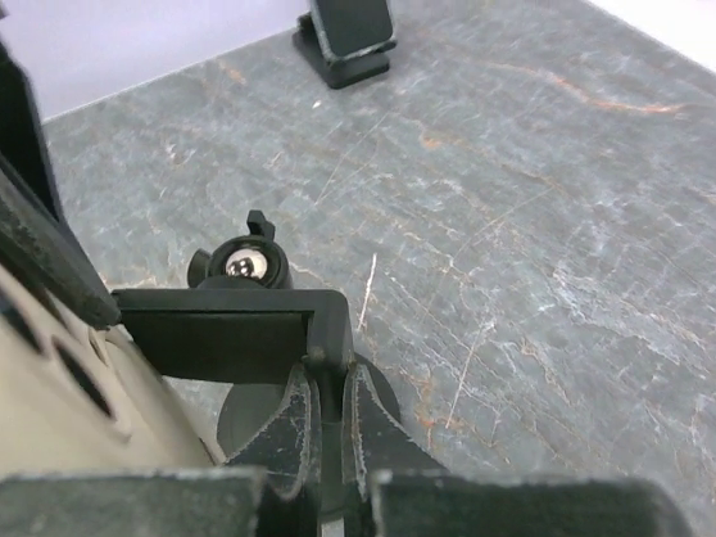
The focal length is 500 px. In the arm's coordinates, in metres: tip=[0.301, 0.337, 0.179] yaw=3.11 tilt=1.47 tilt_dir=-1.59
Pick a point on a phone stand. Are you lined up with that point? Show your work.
Phone stand: at (339, 73)
Where the gripper would land, going straight down: (337, 379)
Error right in the picture ≈ -0.012 m
Error up in the picture ≈ 0.403 m
Picture right, in the arm's axes = (cos(yaw), sin(yaw)) = (cos(3.11), sin(3.11)) = (-1.000, 0.032)
Picture up, in the arm's axes = (-sin(yaw), cos(yaw)) = (-0.032, -1.000)
Move = error right × picture right + error up × picture up = -0.012 × (-1.000, 0.032) + 0.403 × (-0.032, -1.000) = (-0.001, -0.403) m
Target = tip + move = (0.301, 0.337) + (-0.001, -0.403) = (0.300, -0.066) m
Length of the move = √((-0.001)² + (-0.403)²) = 0.403 m
Lined up (within 0.02 m)? 0.403 ≥ 0.02, so no
